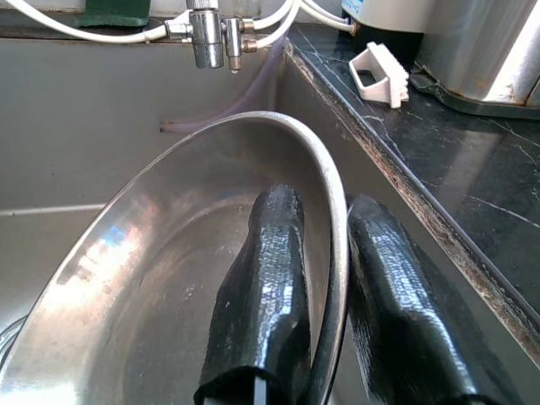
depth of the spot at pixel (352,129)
24.3 cm
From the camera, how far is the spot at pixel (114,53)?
35.6 cm
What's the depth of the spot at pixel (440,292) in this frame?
6.1 cm
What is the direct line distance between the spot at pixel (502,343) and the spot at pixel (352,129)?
15.9 cm
